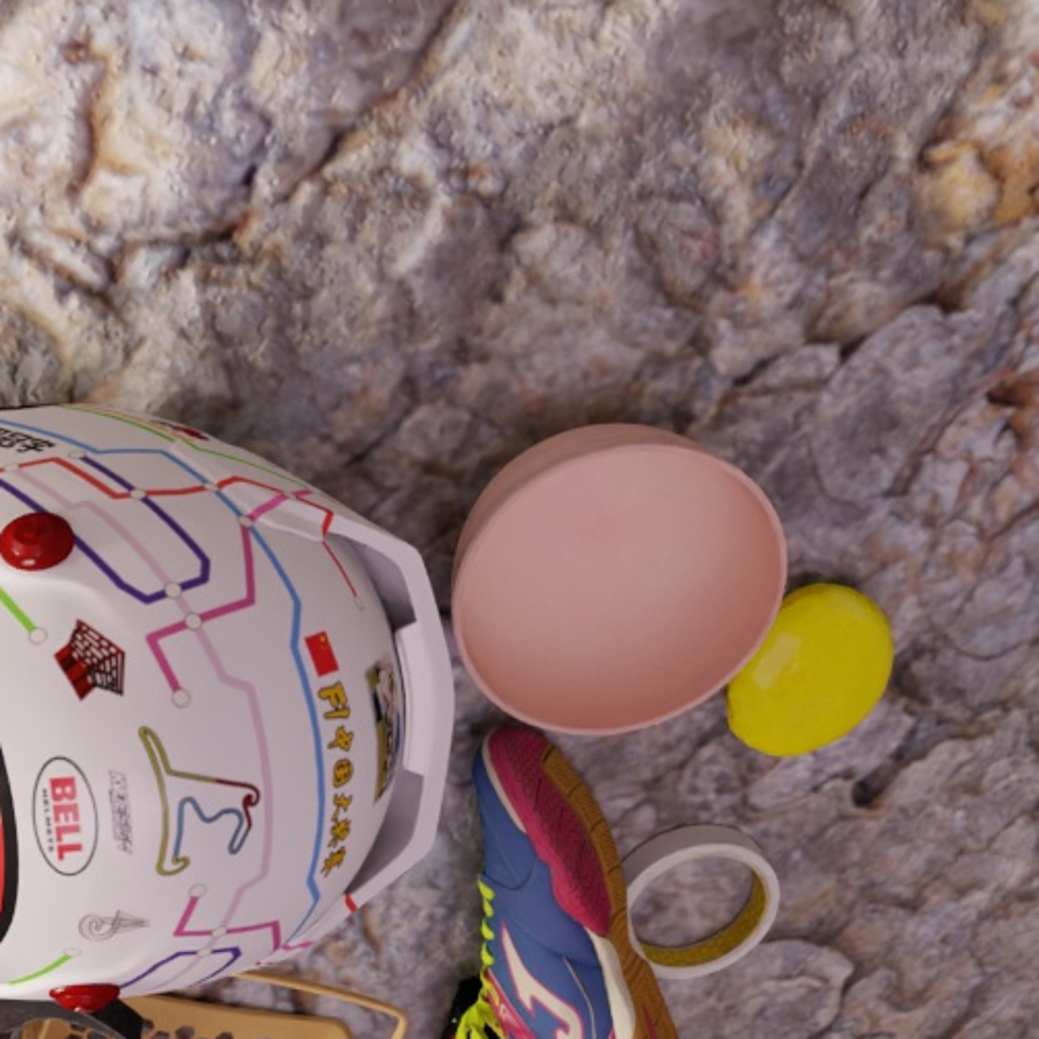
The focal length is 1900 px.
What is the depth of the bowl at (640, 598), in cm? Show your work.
Opposite edges: (452, 575), (788, 575)
Real size ≈ 15.3 cm
Size in the image = 788 - 452 = 336 px
Distance from the camera = focal length · real size / size in the image = 1900 · 15.3 / 336 = 86.5 cm
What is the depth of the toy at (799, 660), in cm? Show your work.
Opposite edges: (864, 594), (760, 752)
Real size ≈ 9.4 cm
Size in the image = √((864 - 760)² + (752 - 594)²) = 189 px
Distance from the camera = focal length · real size / size in the image = 1900 · 9.4 / 189 = 94.5 cm
